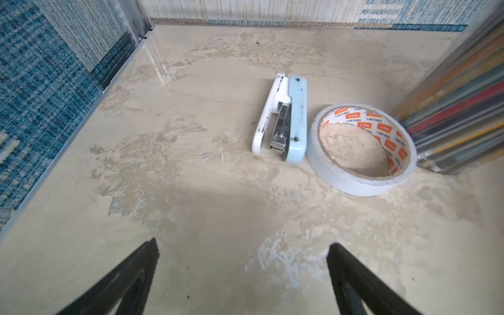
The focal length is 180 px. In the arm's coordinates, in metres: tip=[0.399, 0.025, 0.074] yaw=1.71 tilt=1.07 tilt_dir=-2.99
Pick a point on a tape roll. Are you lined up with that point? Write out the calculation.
Tape roll: at (359, 115)
Spot straight below the gripper: (247, 261)
Offset right in the image ~ 0.125 m
Offset up in the image ~ 0.127 m
Image right, in the arm's axes = (cos(yaw), sin(yaw)) = (cos(1.71), sin(1.71)) = (-0.139, 0.990)
Image up, in the arm's axes = (-sin(yaw), cos(yaw)) = (-0.990, -0.139)
Move = offset right * image right + offset up * image up = 0.125 * (-0.139, 0.990) + 0.127 * (-0.990, -0.139) = (-0.143, 0.106) m
Goal = tip + move = (0.399, 0.025) + (-0.143, 0.106) = (0.256, 0.131) m
Length of the move = sqrt((-0.143)**2 + 0.106**2) = 0.178 m
Lined up (within 0.02 m)? 0.178 >= 0.02, so no
